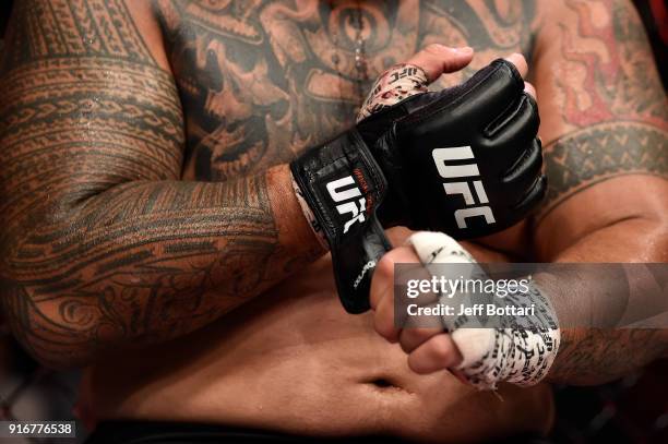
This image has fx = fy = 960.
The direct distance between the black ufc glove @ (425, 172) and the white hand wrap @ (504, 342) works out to 19.1 cm.
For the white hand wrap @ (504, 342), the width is 9.4 cm.
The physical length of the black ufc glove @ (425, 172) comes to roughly 22.8 cm.
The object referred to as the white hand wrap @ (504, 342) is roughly 15.8 cm long.
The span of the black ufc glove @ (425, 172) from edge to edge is 14.1 cm.
